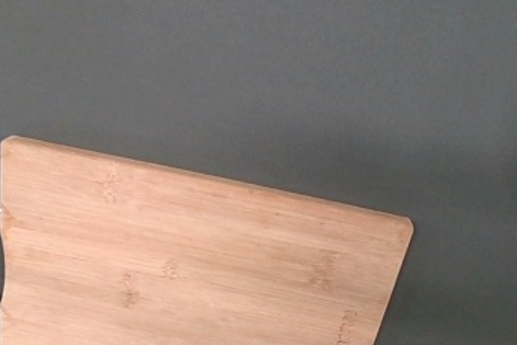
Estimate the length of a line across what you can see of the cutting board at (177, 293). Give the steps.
Physical size ~ 32.5 cm
Opposite edges: (5, 256), (375, 336)
Size in the image = sqrt((375 - 5)**2 + (336 - 256)**2) = 379 px
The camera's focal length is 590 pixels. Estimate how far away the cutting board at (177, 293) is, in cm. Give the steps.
Distance from the camera = focal length * physical size / size in the image = 590 * 32.5 / 379 = 50.6 cm
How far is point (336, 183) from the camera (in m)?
0.45
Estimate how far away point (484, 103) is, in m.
0.42
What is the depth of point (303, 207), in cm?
45.2
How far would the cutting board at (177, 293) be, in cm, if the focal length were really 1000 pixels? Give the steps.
Distance from the camera = focal length * physical size / size in the image = 1000 * 32.5 / 379 = 85.8 cm
